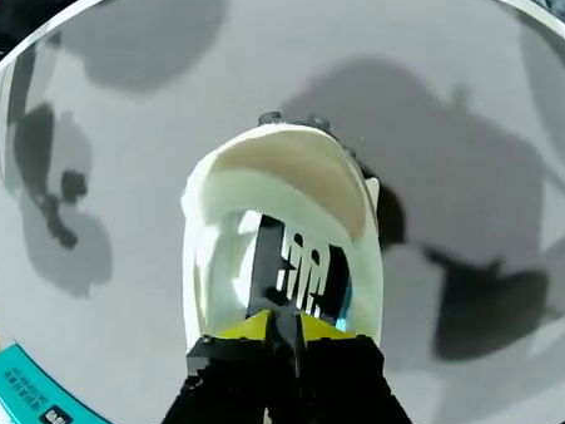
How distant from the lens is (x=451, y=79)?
0.148m

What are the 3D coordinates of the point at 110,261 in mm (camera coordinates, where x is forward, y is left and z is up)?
(209, 162, -46)

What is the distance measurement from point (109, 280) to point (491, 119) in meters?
0.358

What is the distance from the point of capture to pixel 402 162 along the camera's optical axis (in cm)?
16.1

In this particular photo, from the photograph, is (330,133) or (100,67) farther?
(100,67)

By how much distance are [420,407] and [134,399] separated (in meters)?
0.326

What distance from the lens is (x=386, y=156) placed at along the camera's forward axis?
0.163m

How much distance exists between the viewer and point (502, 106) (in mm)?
141

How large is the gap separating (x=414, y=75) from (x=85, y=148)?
0.961 ft

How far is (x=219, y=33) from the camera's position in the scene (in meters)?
0.173

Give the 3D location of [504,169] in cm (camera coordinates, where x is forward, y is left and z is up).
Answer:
(14.7, -16.7, 3.2)

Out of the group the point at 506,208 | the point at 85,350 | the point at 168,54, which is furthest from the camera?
the point at 85,350

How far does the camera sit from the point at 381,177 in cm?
16.4

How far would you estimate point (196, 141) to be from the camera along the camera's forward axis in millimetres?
183

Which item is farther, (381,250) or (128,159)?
(128,159)

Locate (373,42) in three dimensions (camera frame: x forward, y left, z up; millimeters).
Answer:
(155, -64, 123)

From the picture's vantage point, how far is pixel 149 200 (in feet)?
0.637

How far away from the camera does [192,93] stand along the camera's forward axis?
180mm

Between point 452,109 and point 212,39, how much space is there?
0.190 meters

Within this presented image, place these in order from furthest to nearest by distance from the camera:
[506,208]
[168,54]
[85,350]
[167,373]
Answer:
[85,350] > [167,373] > [168,54] > [506,208]

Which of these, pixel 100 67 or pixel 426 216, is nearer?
pixel 426 216

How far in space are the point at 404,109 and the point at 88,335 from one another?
394mm

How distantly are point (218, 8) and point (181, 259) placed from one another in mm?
210
